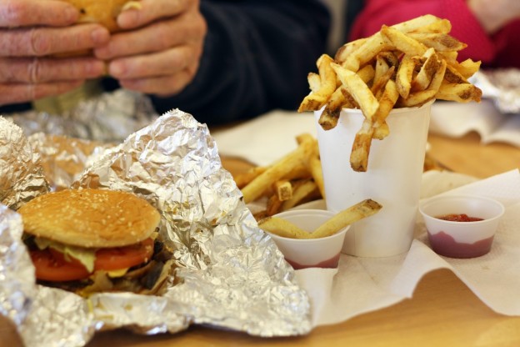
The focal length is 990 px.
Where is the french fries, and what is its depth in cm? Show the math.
Position in the image: (385, 64)
Edge pixels: (298, 111), (465, 46)
Apparent span = √((465 - 298)² + (111 - 46)²) = 179 px
True span ≈ 13.3 cm
Distance from the camera = focal length × true span / apparent span = 990 × 13.3 / 179 = 73.6 cm
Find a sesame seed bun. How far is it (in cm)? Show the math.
Position in the image: (91, 218)
Edge pixels: (19, 212), (159, 220)
Apparent span = √((159 - 19)² + (220 - 212)²) = 140 px
True span ≈ 10.0 cm
Distance from the camera = focal length × true span / apparent span = 990 × 10.0 / 140 = 70.7 cm
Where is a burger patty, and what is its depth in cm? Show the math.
Position in the image: (127, 281)
Edge pixels: (39, 283), (171, 269)
Apparent span = √((171 - 39)² + (283 - 269)²) = 133 px
True span ≈ 9.4 cm
Distance from the camera = focal length × true span / apparent span = 990 × 9.4 / 133 = 70.0 cm
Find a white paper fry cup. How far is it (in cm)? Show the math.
Position in the image: (378, 178)
Edge pixels: (375, 255), (395, 108)
Apparent span = √((395 - 375)² + (255 - 108)²) = 148 px
True span ≈ 11.5 cm
Distance from the camera = focal length × true span / apparent span = 990 × 11.5 / 148 = 76.9 cm
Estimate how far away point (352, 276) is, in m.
0.753
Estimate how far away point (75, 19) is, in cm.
95.3
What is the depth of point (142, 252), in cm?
70.5
